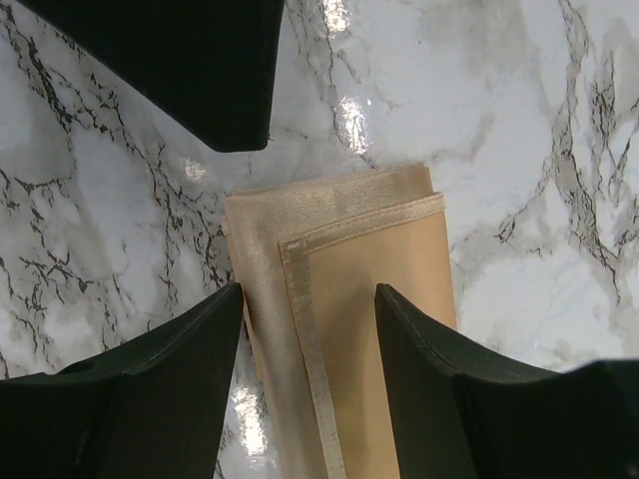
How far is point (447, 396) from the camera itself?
63 millimetres

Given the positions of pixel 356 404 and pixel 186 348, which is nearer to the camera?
pixel 186 348

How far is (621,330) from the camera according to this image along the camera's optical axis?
208 millimetres

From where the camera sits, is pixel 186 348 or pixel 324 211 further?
pixel 324 211

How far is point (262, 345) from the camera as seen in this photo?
0.487 ft

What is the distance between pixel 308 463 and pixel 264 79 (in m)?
0.144

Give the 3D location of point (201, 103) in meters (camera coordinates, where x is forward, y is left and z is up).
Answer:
(0.076, 0.024, 0.028)

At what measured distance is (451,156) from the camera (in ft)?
0.585

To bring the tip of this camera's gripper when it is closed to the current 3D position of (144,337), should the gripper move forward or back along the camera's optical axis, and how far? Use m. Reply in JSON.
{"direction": "back", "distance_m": 0.056}

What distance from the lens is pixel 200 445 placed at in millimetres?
101

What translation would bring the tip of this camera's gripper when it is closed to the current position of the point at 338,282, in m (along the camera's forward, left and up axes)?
(0.001, -0.013, 0.004)

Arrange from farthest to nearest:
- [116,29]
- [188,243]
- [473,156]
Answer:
[473,156]
[188,243]
[116,29]

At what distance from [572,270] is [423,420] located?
0.532 feet

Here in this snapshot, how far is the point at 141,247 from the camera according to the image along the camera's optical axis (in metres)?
0.156

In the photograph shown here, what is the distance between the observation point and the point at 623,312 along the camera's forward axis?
20.7cm

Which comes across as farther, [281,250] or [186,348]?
[281,250]

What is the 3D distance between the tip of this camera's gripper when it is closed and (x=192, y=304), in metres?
0.050

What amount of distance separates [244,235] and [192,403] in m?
0.060

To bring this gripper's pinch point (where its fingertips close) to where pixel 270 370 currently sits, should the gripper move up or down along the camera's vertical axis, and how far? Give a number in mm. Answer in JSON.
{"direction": "down", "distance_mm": 30}

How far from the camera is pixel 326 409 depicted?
15.5cm

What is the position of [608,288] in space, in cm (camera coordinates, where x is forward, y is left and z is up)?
(20.3, -15.1, -2.4)

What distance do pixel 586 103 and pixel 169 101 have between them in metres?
0.202

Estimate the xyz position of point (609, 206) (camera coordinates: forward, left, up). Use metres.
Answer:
(0.199, -0.148, 0.020)

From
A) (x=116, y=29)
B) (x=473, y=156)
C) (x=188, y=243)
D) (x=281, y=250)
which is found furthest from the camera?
(x=473, y=156)

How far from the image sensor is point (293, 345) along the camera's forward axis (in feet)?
0.478

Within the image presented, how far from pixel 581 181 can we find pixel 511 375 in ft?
0.561

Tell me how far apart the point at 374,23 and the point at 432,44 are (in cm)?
2.8
